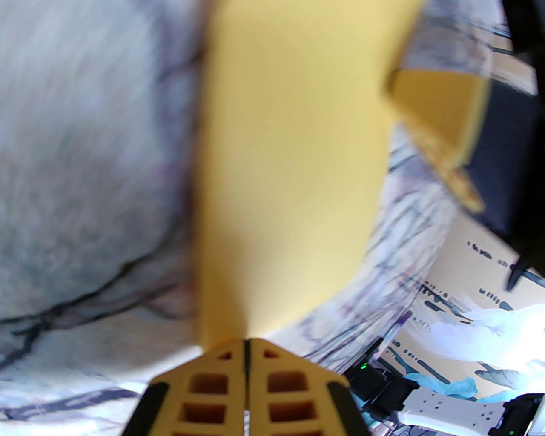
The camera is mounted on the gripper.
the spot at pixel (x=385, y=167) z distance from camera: 12.2 centimetres
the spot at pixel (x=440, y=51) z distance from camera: 12.0 centimetres
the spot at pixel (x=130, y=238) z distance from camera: 5.8 centimetres
